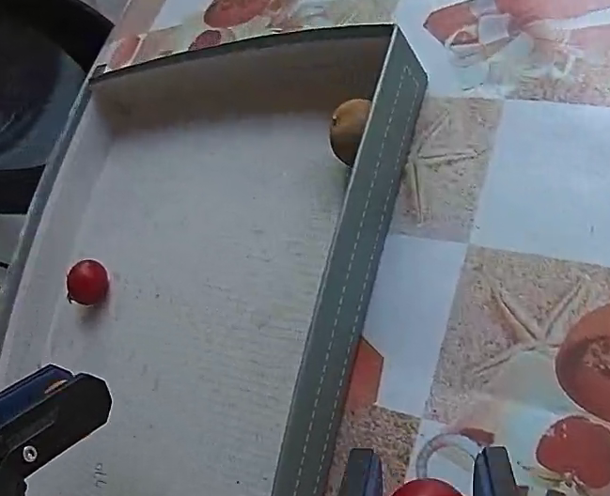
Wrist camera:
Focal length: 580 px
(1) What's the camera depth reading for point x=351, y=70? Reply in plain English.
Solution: Its depth is about 0.249 meters.
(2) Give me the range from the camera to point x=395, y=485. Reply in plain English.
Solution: Depth: 0.185 meters.
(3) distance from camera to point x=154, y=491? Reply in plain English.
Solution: 0.235 meters.
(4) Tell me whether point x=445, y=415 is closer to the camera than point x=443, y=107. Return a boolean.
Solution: True
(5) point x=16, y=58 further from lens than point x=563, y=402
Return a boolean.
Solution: True
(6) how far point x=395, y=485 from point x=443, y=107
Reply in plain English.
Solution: The distance is about 0.150 meters.
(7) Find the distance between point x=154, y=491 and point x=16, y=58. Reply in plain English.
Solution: 0.615 meters or so.
